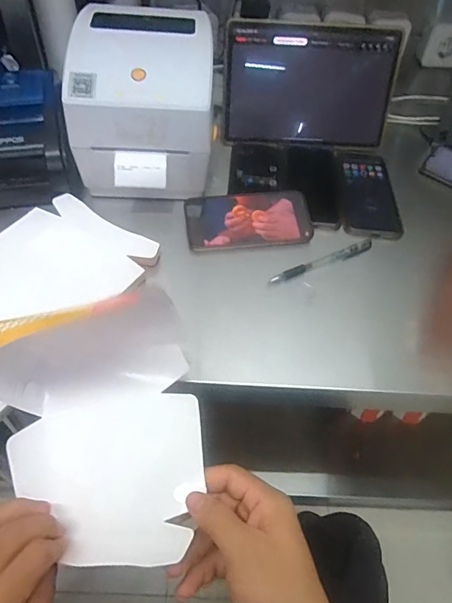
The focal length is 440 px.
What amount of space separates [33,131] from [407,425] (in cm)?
102.5

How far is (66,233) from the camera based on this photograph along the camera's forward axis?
1.761ft

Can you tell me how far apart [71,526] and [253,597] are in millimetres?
170

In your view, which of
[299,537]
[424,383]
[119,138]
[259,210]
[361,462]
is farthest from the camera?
[361,462]

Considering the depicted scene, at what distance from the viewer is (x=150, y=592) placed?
101.2cm

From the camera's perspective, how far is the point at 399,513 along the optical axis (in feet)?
3.90

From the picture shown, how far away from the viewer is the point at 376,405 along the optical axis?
1.10 metres

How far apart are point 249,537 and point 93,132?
0.45m

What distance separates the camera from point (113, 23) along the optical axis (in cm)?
54.9

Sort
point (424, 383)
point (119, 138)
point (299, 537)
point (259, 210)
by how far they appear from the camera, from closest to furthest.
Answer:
point (299, 537) → point (119, 138) → point (259, 210) → point (424, 383)

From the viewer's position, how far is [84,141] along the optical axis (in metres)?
0.53

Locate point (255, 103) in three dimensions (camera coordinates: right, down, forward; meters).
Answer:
(0.044, -0.298, 0.663)

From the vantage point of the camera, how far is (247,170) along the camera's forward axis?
0.64 metres

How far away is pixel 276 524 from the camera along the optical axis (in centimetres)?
31.3

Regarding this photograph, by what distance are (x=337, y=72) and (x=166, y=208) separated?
12.50 inches

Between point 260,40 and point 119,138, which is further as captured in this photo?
point 260,40

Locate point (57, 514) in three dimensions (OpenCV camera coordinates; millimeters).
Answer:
(-143, 181, 375)

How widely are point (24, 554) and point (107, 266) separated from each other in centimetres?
29.9

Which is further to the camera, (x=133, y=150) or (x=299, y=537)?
(x=133, y=150)

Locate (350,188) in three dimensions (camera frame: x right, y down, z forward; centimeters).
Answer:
(18.0, -16.3, 63.7)

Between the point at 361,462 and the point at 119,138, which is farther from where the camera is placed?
the point at 361,462

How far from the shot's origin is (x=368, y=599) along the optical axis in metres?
0.57

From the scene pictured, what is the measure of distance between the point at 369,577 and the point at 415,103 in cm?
83.5
